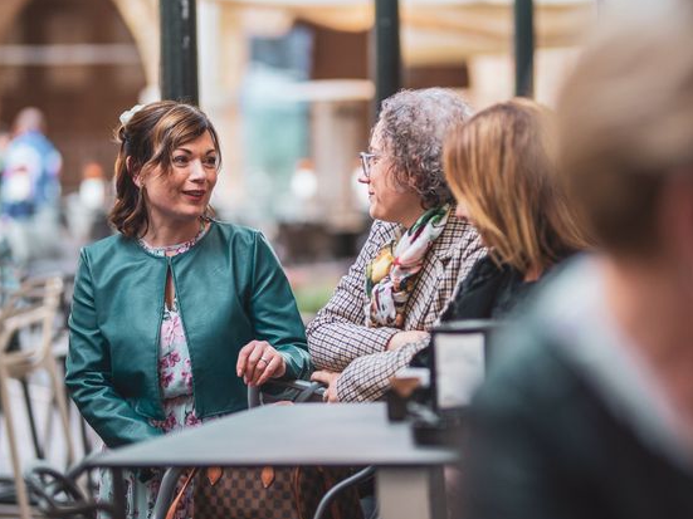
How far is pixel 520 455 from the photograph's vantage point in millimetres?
1926

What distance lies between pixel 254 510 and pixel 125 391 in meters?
0.76

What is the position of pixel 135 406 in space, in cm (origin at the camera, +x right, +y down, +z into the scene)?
(-49, 34, 499)

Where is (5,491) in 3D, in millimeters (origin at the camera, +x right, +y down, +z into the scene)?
(-1429, 976, 9099)

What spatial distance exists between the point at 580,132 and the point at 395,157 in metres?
3.05

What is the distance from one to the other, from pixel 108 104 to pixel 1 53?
8.35ft

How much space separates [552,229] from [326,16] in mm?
13913

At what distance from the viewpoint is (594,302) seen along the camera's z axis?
6.55 ft

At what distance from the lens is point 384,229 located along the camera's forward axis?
5.38 meters

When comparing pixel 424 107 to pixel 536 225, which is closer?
pixel 536 225

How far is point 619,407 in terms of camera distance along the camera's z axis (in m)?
1.89

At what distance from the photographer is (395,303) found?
16.4 ft

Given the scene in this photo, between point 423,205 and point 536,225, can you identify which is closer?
point 536,225

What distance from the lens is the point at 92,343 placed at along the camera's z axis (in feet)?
16.5

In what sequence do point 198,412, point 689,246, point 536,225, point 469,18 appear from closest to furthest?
point 689,246 → point 536,225 → point 198,412 → point 469,18

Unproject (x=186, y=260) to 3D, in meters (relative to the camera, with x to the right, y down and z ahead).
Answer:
(-0.37, 0.00, 5.10)

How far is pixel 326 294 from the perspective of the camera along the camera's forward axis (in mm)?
20144

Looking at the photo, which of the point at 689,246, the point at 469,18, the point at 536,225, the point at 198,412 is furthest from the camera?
the point at 469,18

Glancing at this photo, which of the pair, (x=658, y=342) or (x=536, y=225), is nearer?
(x=658, y=342)

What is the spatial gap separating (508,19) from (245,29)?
17085 mm

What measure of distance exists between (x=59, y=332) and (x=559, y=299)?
7.21 metres

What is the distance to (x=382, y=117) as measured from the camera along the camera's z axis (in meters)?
5.03

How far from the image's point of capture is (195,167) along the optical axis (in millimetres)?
5090
